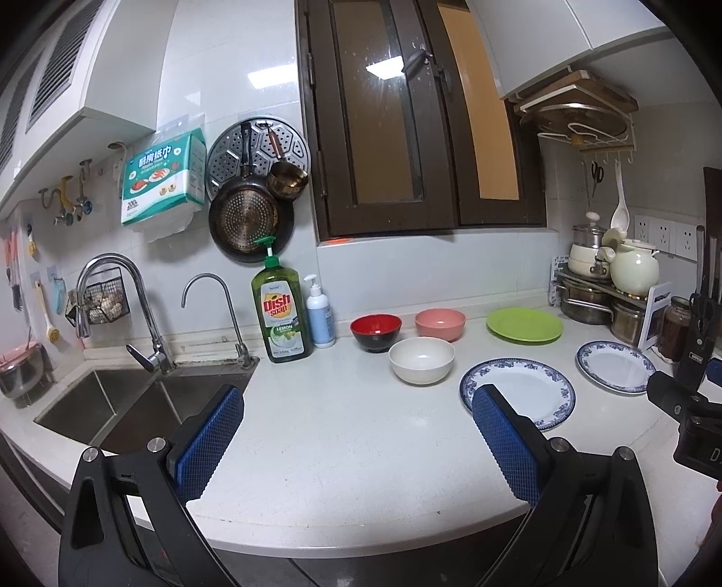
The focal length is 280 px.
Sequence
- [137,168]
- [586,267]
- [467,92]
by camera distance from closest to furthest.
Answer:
1. [137,168]
2. [586,267]
3. [467,92]

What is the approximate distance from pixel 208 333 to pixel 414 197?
27.80 inches

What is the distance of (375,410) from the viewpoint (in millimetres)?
448

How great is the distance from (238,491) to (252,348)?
0.48m

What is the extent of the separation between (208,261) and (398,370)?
567 millimetres

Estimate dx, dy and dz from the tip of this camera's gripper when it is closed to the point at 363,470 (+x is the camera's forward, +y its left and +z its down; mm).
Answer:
(195, -7, 184)

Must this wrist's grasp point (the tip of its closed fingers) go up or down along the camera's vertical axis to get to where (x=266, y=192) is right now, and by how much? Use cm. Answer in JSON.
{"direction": "up", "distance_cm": 30.4}

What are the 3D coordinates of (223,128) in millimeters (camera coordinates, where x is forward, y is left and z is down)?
(561, 356, -474)

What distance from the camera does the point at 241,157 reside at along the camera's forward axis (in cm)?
58.3

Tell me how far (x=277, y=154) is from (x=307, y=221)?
19.1 cm

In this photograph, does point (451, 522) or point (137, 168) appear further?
point (137, 168)

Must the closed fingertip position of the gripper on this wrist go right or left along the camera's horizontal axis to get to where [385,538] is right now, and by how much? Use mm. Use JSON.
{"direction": "right", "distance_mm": 30}

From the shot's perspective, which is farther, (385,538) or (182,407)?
(182,407)

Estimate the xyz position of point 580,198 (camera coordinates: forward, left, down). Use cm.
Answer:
(65.0, -74.4, -36.3)

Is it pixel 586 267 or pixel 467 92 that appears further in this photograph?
pixel 467 92

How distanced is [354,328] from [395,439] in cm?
32.9

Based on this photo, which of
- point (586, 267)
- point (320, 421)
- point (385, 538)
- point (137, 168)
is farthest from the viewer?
point (586, 267)

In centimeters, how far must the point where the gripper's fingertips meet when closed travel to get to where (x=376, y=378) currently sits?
42.7

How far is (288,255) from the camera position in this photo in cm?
68.7

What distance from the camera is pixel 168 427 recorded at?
0.43 m

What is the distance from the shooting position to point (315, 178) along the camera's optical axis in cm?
67.7

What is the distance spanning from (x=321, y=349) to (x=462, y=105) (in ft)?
2.72

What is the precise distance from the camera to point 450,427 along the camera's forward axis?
380 millimetres

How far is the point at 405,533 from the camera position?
0.738 ft

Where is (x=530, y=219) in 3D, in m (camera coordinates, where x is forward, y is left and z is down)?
(0.758, -0.575, -0.291)

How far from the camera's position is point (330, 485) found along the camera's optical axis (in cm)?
30.5

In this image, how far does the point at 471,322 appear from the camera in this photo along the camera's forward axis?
743mm
